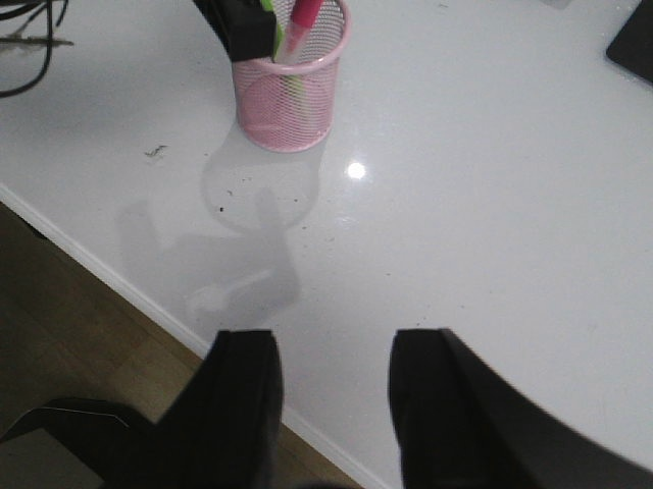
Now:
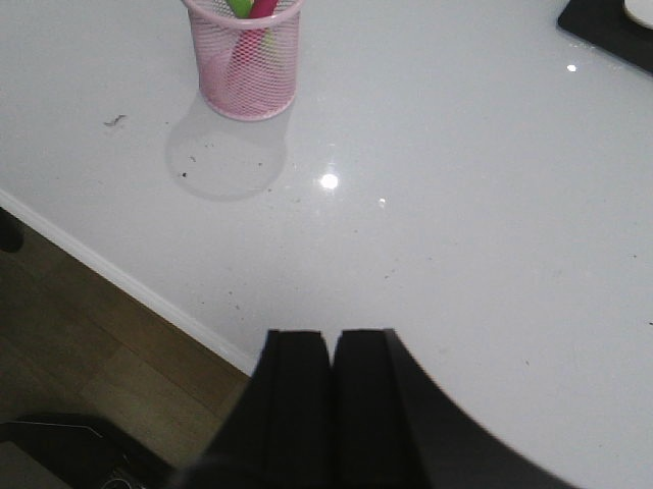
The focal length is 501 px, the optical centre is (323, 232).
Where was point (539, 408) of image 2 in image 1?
hidden
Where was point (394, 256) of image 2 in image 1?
[424, 300]
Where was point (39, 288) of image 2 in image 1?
[72, 276]
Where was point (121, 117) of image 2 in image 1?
[162, 147]
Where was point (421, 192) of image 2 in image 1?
[454, 233]
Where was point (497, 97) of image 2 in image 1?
[537, 133]
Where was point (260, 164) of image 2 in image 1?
[294, 198]
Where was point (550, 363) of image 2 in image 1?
[576, 420]
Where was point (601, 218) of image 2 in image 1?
[638, 268]
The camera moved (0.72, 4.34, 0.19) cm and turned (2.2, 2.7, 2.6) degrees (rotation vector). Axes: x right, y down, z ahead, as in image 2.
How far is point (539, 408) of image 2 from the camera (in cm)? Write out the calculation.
In image 1: hidden, so can't triangulate
Depth ≈ 32.6 cm
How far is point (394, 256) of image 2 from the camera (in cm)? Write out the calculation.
In image 1: (424, 300)
Lens distortion: small
With the camera's turn undone = (424, 300) rotated by (-2.2, -2.7, -2.6) degrees = (404, 315)
Disparity in y = 315 - 256 = 59 px
Pixels from centre = 315 - 232 = 83 px
Depth = (focal length * move down - pixels from centre * move ahead) / disparity = (501 * 4.34 - 83 * 0.19) / 59 = (2174.34 - 15.77) / 59 = 2158.57 / 59 = 36.6 cm
